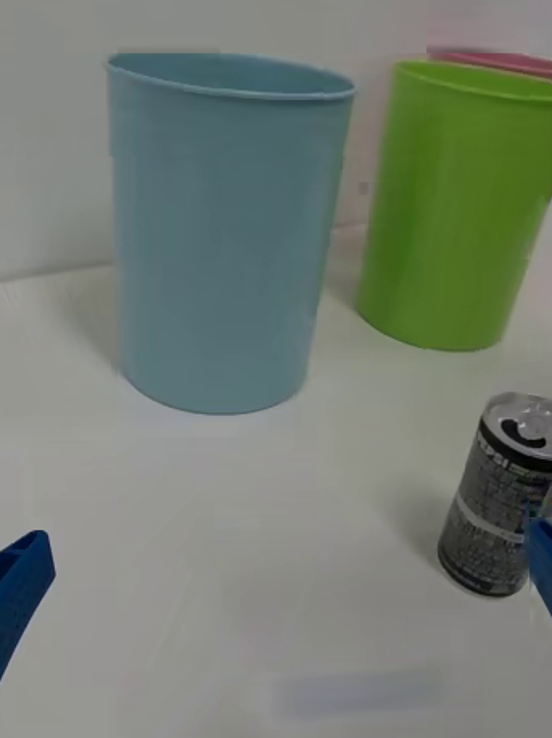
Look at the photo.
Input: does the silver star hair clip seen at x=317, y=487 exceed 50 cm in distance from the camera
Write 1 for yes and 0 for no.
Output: not found
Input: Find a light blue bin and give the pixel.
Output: x=226, y=228
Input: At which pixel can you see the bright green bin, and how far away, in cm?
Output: x=462, y=205, 50.8 cm
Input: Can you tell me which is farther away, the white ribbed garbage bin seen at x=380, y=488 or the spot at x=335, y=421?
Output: not in frame
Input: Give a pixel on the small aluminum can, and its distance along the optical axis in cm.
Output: x=509, y=493, 30.7 cm
